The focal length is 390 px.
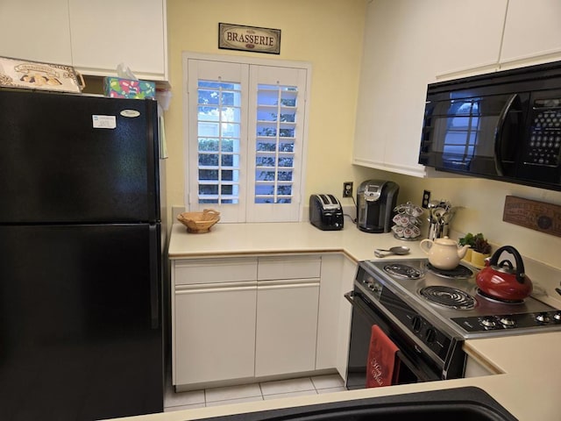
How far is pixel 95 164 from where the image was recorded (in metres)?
1.67

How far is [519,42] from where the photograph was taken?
1365mm

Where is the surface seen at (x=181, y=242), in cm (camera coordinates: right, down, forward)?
(-55, 18, 216)

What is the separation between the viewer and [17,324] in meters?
1.73

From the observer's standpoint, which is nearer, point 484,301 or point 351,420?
point 351,420

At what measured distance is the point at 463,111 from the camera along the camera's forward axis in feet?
5.16

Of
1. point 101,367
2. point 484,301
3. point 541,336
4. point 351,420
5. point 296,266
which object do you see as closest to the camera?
point 351,420

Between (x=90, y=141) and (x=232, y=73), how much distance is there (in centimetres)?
112

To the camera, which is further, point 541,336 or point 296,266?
point 296,266

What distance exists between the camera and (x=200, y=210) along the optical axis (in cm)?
259

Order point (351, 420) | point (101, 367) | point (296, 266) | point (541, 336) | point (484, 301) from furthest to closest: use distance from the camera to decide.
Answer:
point (296, 266) > point (101, 367) > point (484, 301) > point (541, 336) > point (351, 420)

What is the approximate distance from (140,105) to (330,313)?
5.01 ft

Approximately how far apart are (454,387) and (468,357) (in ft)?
1.28

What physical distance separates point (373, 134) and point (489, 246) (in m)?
0.95

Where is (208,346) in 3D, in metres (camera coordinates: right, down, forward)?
(-0.40, 0.76, 2.15)

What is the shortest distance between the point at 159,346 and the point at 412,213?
162 centimetres

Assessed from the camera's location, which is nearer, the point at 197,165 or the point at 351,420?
the point at 351,420

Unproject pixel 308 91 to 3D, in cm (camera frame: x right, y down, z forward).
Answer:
(19, -81, 262)

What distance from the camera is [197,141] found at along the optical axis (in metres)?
2.48

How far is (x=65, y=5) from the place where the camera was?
186 centimetres

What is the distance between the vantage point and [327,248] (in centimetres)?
218

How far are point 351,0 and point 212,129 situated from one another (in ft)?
4.13

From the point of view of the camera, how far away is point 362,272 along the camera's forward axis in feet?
6.37
